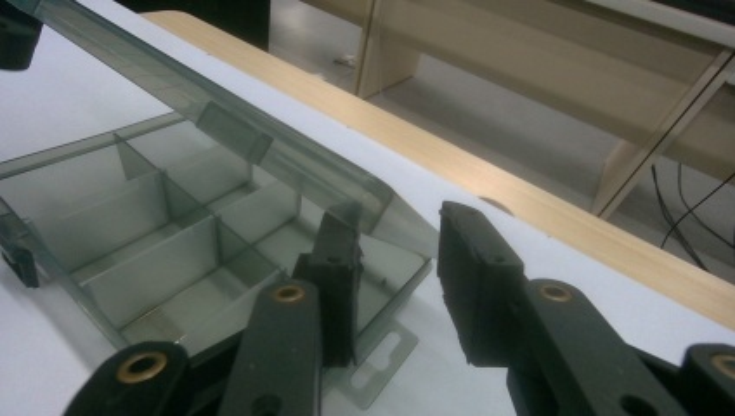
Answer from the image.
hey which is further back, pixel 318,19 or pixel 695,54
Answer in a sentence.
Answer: It's pixel 318,19.
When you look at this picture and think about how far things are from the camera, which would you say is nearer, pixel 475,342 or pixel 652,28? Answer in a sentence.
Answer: That would be pixel 475,342.
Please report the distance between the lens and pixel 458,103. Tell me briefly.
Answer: Maybe 2101 millimetres.
